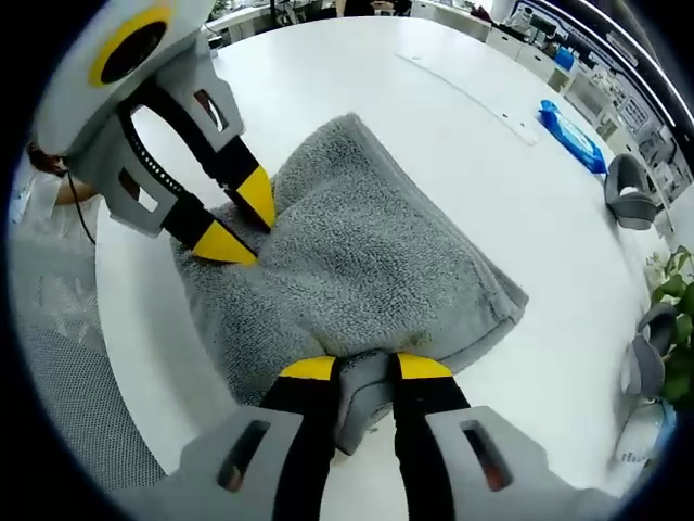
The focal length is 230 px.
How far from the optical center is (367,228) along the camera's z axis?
0.121 meters

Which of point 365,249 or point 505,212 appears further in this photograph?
point 505,212

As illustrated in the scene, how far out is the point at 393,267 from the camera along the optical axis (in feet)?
0.367

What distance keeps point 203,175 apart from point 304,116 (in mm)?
121

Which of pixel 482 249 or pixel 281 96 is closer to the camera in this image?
pixel 482 249

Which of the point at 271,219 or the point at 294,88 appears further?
the point at 294,88

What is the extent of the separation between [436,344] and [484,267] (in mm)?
49

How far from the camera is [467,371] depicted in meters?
0.128

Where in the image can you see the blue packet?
(569, 136)

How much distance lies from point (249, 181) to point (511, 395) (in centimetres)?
22.9

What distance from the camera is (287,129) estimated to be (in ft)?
0.654

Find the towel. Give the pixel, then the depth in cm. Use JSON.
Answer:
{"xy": [369, 255], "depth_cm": 11.5}

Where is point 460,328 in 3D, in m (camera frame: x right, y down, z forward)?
(0.052, 0.039, 0.107)

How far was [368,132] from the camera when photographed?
5.25 inches

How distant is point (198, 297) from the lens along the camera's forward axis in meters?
0.109

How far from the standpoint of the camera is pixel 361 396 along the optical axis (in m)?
0.094

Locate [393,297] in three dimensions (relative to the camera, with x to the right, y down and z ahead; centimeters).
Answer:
(1.6, 2.2, 10.8)

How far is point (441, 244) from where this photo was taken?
4.59 inches

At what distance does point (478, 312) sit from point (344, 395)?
0.266ft
